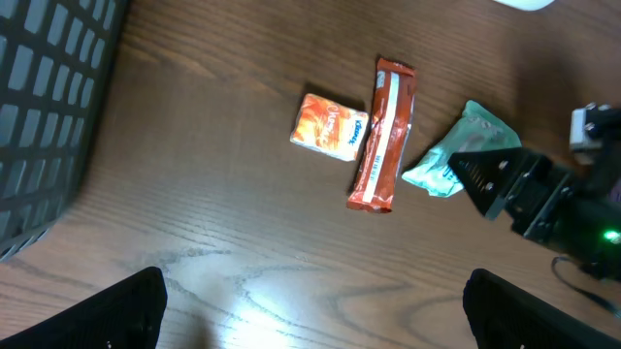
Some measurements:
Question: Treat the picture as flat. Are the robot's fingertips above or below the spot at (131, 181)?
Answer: below

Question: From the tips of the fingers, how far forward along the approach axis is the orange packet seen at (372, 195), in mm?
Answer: 233 mm

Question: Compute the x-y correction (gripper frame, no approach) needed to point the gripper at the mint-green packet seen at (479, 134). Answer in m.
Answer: right: 0.192 m, down: 0.045 m

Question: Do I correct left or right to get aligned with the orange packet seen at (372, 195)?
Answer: right

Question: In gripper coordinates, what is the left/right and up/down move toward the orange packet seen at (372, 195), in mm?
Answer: right: 65 mm, down: 101 mm

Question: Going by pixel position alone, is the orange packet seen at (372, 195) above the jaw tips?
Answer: yes

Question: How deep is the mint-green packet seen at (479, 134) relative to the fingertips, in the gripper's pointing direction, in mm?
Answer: 276 mm

